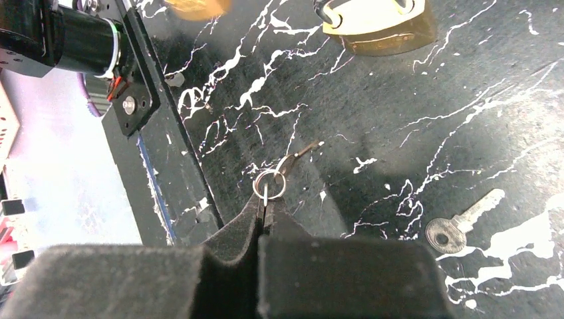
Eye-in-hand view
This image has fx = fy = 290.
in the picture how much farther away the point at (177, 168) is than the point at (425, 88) Roughly 12.8 centimetres.
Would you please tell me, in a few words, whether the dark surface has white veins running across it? Yes, it has white veins
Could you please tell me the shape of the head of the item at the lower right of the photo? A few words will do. Round, like a disc
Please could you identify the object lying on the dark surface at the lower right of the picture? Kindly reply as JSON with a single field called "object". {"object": "key"}
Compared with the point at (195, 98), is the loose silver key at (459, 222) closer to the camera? Yes.
